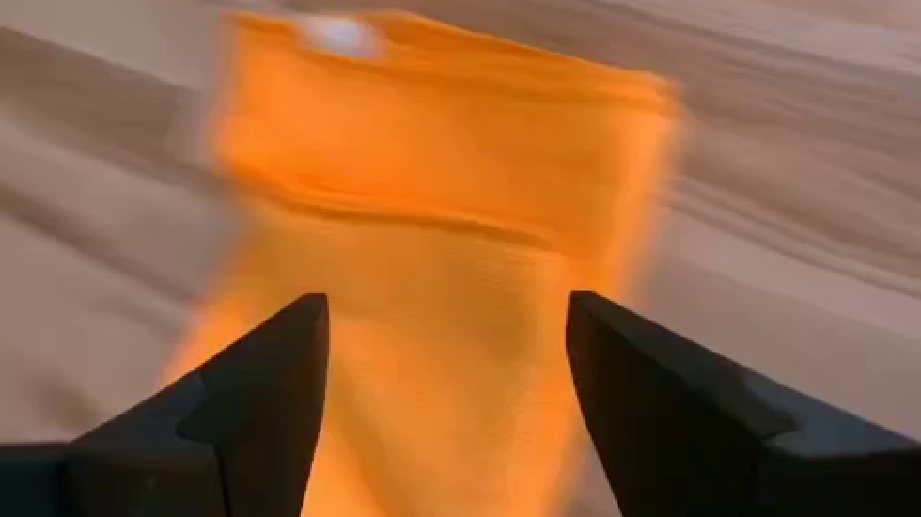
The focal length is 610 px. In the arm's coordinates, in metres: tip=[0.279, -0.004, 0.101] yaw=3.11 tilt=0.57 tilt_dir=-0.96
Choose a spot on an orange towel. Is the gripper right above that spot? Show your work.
Orange towel: at (442, 158)
Going straight down, the gripper lands at: (541, 294)
Gap right in the picture ≈ -0.035 m
Gap up in the picture ≈ 0.050 m
Picture right, in the arm's axes = (cos(yaw), sin(yaw)) = (cos(3.11), sin(3.11)) = (-1.000, 0.032)
Picture up, in the arm's axes = (-sin(yaw), cos(yaw)) = (-0.032, -1.000)
Move = gap right * picture right + gap up * picture up = -0.035 * (-1.000, 0.032) + 0.050 * (-0.032, -1.000) = (0.033, -0.051) m
New position = tip + move = (0.279, -0.004) + (0.033, -0.051) = (0.312, -0.055) m
Distance to move = sqrt(0.033^2 + (-0.051)^2) = 0.061 m
Lined up (within 0.02 m)? 0.061 >= 0.02, so no
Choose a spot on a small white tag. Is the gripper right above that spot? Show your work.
Small white tag: at (341, 34)
Going straight down, the gripper lands at: (541, 294)
Gap right in the picture ≈ -0.076 m
Gap up in the picture ≈ 0.104 m
Picture right, in the arm's axes = (cos(yaw), sin(yaw)) = (cos(3.11), sin(3.11)) = (-1.000, 0.032)
Picture up, in the arm's axes = (-sin(yaw), cos(yaw)) = (-0.032, -1.000)
Move = gap right * picture right + gap up * picture up = -0.076 * (-1.000, 0.032) + 0.104 * (-0.032, -1.000) = (0.073, -0.106) m
New position = tip + move = (0.279, -0.004) + (0.073, -0.106) = (0.352, -0.110) m
Distance to move = sqrt(0.073^2 + (-0.106)^2) = 0.129 m
Lined up (within 0.02 m)? 0.129 >= 0.02, so no
